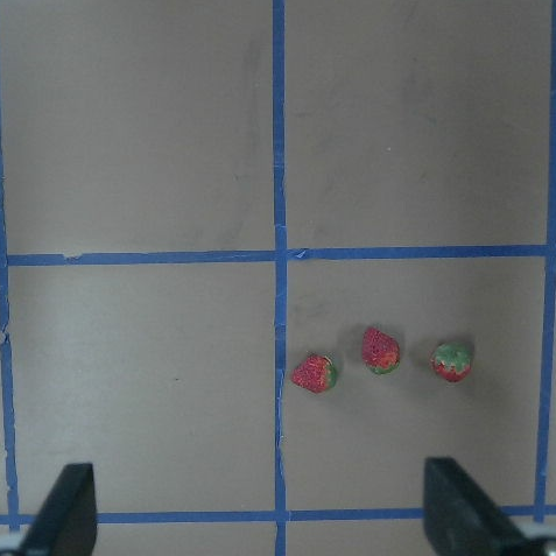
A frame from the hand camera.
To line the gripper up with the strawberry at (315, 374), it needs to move 2.7in right.
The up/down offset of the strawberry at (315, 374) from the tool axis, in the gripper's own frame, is 2.1in down.
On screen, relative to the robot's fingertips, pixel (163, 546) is lower.
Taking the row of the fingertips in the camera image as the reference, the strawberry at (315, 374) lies above it.
